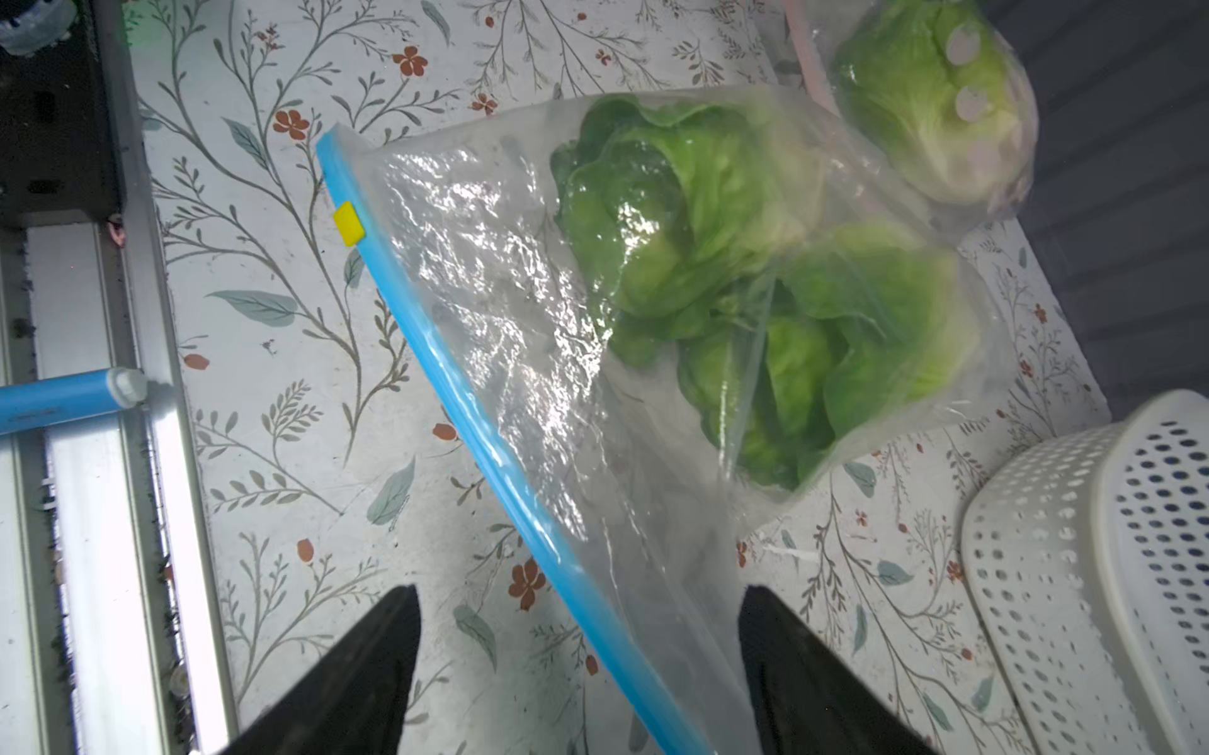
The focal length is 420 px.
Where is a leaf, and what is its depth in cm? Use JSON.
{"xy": [472, 625], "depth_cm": 18.9}
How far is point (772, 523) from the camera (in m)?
0.253
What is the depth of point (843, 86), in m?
0.339
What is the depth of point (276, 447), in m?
0.181
